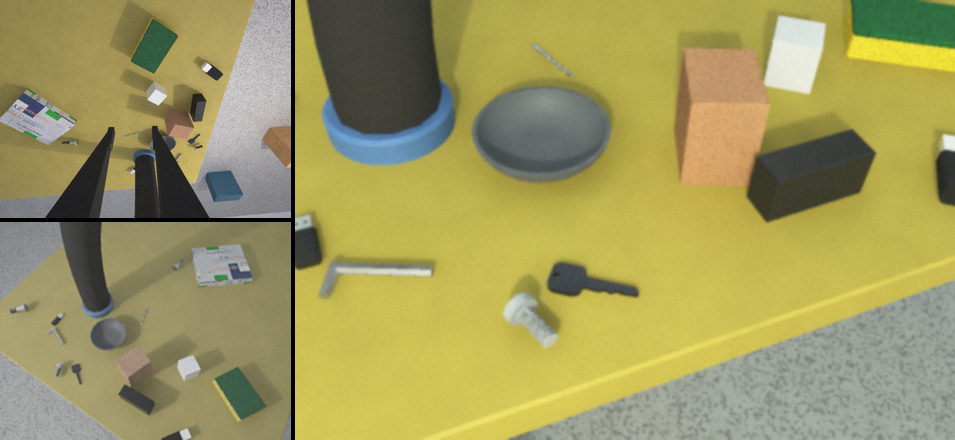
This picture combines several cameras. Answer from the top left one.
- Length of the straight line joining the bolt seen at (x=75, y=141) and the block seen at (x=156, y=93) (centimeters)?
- I'd say 33.1 cm.
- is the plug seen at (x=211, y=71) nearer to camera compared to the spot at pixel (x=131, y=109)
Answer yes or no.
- yes
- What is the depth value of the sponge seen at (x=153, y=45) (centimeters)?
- Somewhere near 32.7 cm.
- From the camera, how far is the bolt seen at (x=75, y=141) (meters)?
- Estimated at 0.520 m.
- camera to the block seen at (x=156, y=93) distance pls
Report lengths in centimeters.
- 38.6 cm from the camera.
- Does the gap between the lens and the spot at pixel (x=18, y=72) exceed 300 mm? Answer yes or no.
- yes
